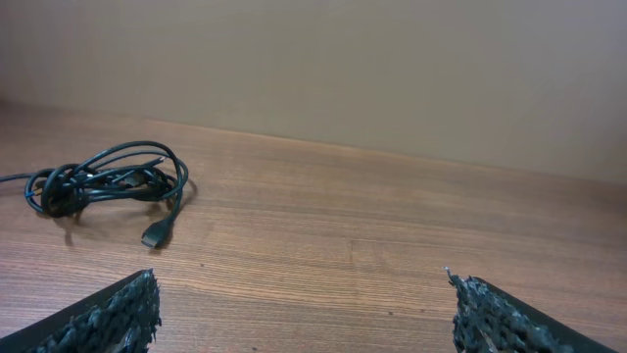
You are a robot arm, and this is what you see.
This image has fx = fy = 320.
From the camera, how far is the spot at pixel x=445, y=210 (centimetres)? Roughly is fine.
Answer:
48 cm.
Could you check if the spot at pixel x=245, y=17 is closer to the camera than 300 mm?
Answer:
No.
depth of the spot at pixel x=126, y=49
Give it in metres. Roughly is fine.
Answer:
0.54 m.
